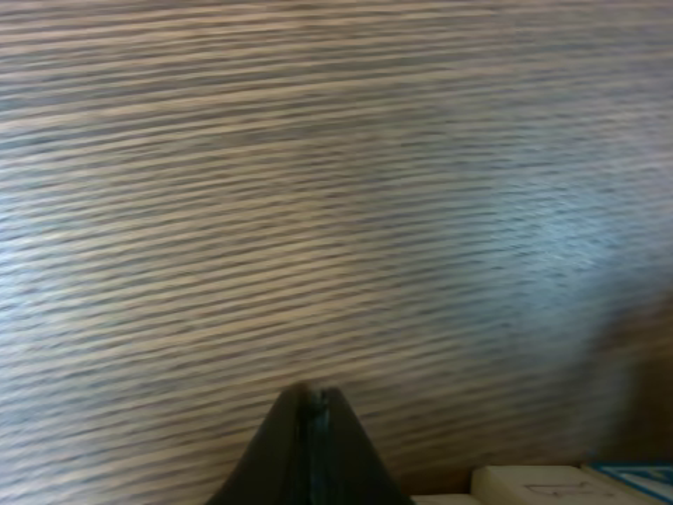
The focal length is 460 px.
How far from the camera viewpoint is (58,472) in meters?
0.087

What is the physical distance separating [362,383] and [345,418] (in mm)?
25

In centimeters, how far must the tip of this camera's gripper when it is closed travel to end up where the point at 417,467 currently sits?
3.1

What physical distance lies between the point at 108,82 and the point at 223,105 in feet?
0.074

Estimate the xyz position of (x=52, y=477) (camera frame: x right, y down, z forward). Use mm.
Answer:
(-56, 45, 87)

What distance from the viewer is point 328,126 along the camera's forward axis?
0.099 meters

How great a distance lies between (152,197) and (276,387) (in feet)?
0.157

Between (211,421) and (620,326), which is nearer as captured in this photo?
(211,421)

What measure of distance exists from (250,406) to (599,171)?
101mm

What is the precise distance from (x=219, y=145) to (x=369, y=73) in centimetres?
3.7

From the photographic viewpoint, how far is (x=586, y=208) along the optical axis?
11.6 centimetres

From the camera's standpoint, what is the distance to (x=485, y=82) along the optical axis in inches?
4.25

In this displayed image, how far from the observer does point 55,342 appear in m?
0.086

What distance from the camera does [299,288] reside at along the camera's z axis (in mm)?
98

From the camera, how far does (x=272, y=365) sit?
0.318 ft

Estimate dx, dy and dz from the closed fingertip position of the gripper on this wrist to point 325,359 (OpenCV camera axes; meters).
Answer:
(0.003, -0.010, 0.005)

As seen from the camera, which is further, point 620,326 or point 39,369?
point 620,326

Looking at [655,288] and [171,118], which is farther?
[655,288]

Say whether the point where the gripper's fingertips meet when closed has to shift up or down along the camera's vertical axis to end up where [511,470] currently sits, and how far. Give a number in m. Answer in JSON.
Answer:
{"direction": "down", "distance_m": 0.017}

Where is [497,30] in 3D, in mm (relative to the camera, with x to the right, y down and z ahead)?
(38, -52, 108)

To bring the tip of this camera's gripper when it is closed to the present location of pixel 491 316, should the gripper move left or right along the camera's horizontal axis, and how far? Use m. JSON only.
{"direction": "right", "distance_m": 0.043}

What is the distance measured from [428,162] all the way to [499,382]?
55 mm

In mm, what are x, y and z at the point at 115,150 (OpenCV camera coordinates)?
(-44, -20, 88)

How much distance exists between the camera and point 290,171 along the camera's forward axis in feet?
0.318

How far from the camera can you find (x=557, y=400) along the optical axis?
0.115 m
